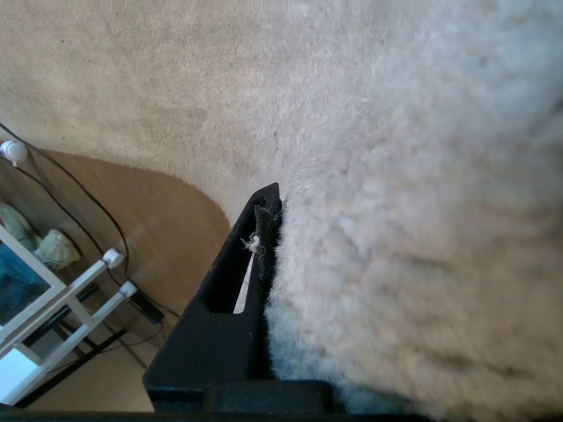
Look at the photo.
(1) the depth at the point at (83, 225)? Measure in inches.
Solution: 44.2
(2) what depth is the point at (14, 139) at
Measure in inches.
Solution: 35.0
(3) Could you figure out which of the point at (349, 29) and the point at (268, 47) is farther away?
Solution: point at (268, 47)
